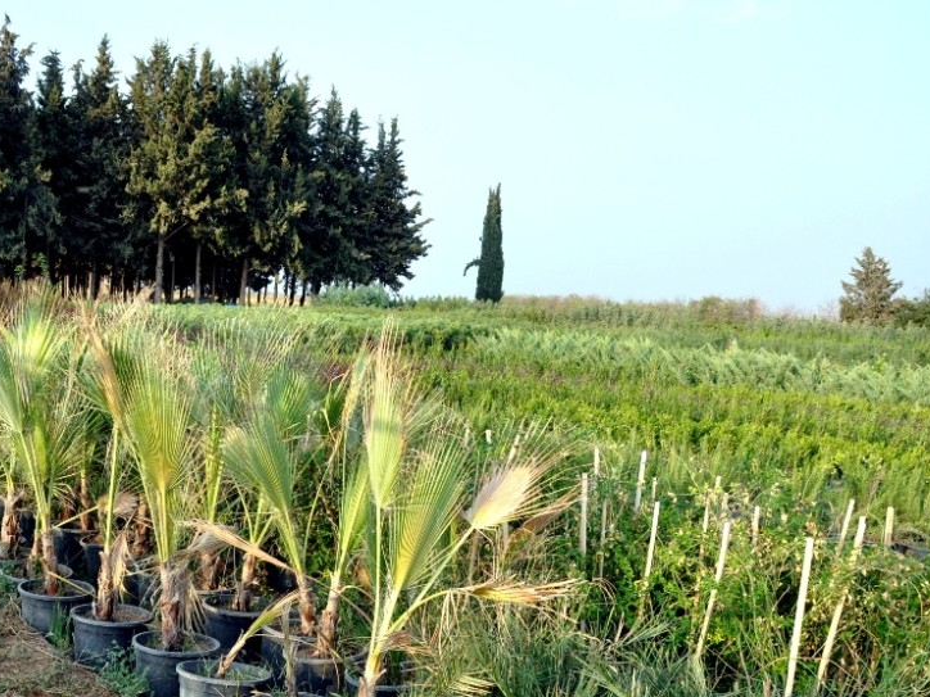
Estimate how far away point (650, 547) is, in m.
3.78
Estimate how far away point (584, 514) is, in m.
4.00
